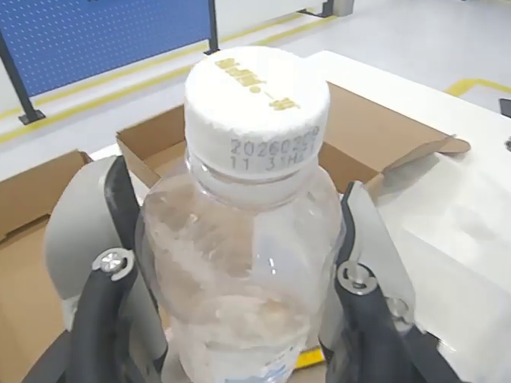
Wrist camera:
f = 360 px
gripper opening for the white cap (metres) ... 0.031
